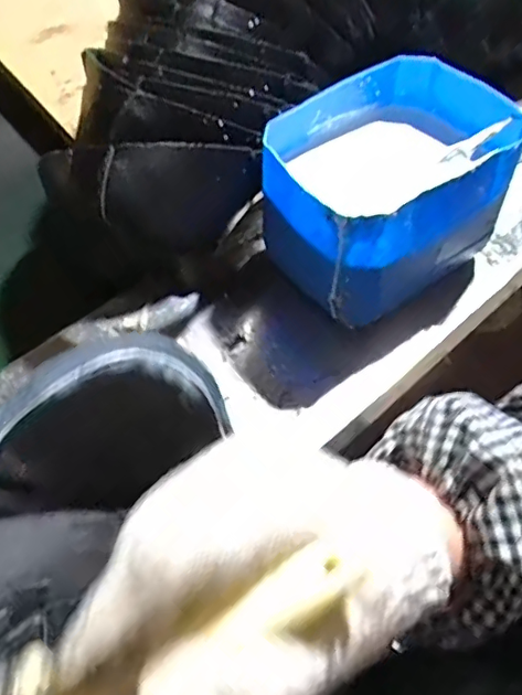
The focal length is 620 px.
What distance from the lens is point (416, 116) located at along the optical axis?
560 mm

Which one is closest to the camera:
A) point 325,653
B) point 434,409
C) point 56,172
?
point 325,653

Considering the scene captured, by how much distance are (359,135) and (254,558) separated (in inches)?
18.88

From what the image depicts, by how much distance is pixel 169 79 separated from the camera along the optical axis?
1.534ft

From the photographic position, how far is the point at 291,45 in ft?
1.697

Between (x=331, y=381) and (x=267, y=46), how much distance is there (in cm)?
27.3

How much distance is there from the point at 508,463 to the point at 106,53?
484 mm

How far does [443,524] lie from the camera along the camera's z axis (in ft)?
0.764

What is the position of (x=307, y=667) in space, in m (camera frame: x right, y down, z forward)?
(0.013, 0.088, 0.171)

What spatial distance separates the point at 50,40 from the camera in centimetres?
71.1

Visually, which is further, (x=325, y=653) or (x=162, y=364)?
(x=162, y=364)

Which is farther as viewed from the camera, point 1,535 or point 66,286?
point 66,286

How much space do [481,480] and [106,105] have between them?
39.5 centimetres

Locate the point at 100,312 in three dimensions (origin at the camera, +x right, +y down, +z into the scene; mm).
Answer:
(-136, -30, 529)

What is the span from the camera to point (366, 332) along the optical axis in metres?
0.530

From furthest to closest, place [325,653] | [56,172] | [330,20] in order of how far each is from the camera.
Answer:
[330,20] → [56,172] → [325,653]

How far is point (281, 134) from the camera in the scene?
519 mm

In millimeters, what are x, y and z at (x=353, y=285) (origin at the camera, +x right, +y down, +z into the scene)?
(70, -47, 469)

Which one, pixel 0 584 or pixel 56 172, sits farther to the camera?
pixel 56 172

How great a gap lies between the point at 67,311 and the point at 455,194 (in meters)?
0.324

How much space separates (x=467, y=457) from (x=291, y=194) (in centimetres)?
26.7

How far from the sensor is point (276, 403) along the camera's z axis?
0.476m

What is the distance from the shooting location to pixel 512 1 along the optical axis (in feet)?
1.824
